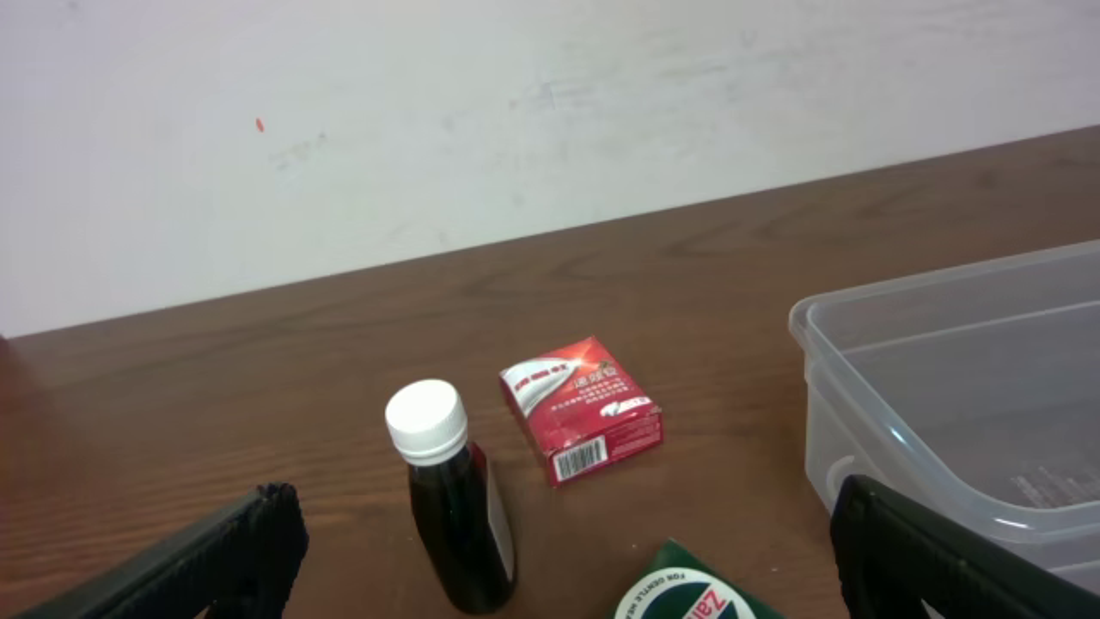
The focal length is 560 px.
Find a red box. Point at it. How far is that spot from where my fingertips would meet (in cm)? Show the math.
Where the fingertips would meet: pixel (548, 508), depth ~ 9.5 cm
Red box: pixel (586, 413), depth ~ 31.6 cm
Forward = object depth - fingertip depth = 31.6 - 9.5 = 22.1 cm
Right of the fingertips ~ 1.9 cm
Down from the fingertips ~ 2.4 cm
Distance = sqrt(forward**2 + right**2 + down**2) = sqrt(22.1**2 + 1.9**2 + 2.4**2) = 22.3 cm
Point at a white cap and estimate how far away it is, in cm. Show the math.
Pixel: (425, 413)
Edges: (413, 384), (442, 462)
Size in pixels = sqrt((442 - 413)**2 + (462 - 384)**2) = 83 px
True size ~ 3.4 cm
Depth = focal length * true size / size in pixels = 560 * 3.4 / 83 = 22.9 cm
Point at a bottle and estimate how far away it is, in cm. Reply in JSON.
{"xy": [459, 516], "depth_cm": 23.1}
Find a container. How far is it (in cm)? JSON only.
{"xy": [953, 353], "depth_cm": 27.9}
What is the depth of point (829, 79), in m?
0.57
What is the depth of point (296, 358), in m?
0.48
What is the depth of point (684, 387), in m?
0.37
